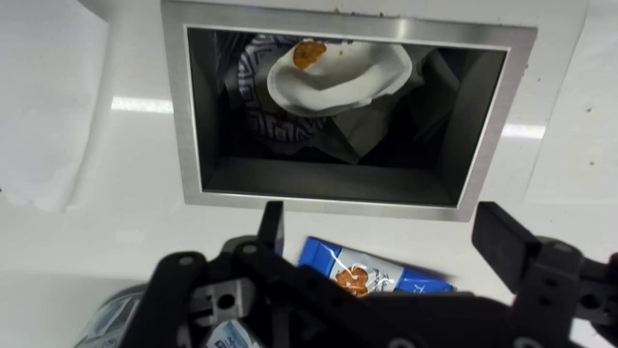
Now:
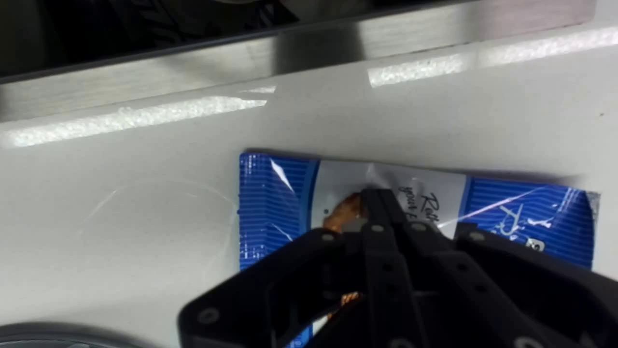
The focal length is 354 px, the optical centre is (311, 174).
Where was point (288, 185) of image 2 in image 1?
[324, 255]
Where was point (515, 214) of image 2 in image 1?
[421, 288]
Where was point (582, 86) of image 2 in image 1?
[461, 242]
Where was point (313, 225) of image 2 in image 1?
[330, 274]
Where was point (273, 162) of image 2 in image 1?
[321, 245]
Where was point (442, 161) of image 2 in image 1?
[395, 258]
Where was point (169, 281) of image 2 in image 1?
hidden
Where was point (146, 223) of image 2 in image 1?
hidden
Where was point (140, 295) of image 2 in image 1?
hidden
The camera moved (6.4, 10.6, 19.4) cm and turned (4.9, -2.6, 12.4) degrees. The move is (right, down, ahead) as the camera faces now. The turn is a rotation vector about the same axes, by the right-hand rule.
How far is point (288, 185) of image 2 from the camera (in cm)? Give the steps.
Same point in image 1: (324, 255)
Lens distortion: small
With the camera's turn undone = (324, 255) rotated by (-4.9, 2.6, -12.4) degrees = (361, 281)
Disparity in y = 281 − 185 = 96 px
Pixels from centre = 281 − 174 = 107 px
Depth = (focal length × move down − pixels from centre × move ahead) / disparity = (354 × 10.6 − 107 × 19.4) / 96 = (3752.4 − 2075.8) / 96 = 1676.6 / 96 = 17.5 cm
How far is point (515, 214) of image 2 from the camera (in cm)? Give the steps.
Same point in image 1: (421, 288)
Lens distortion: small
With the camera's turn undone = (421, 288) rotated by (-4.9, 2.6, -12.4) degrees = (469, 295)
Disparity in y = 295 − 214 = 81 px
Pixels from centre = 295 − 174 = 121 px
Depth = (focal length × move down − pixels from centre × move ahead) / disparity = (354 × 10.6 − 121 × 19.4) / 81 = (3752.4 − 2347.4) / 81 = 1405 / 81 = 17.3 cm
